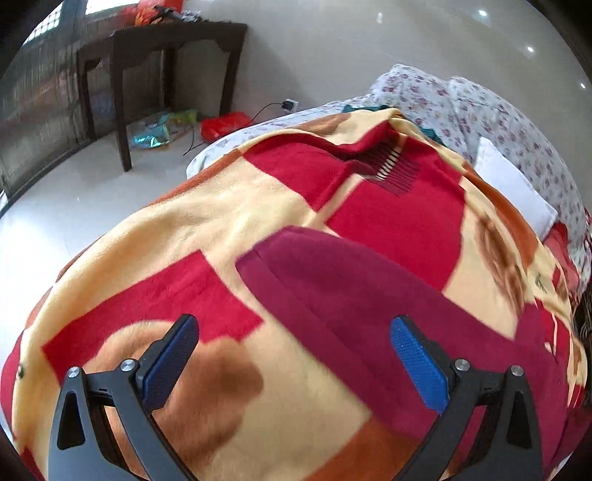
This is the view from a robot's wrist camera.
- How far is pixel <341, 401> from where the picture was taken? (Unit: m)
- 0.112 meters.
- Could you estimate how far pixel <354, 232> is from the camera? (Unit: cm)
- 18.7 centimeters.
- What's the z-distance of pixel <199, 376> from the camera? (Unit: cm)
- 10.1 centimeters.
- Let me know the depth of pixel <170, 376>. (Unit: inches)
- 2.8 inches.
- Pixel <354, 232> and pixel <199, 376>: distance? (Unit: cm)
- 15.6 centimeters.
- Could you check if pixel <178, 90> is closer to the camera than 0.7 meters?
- No.
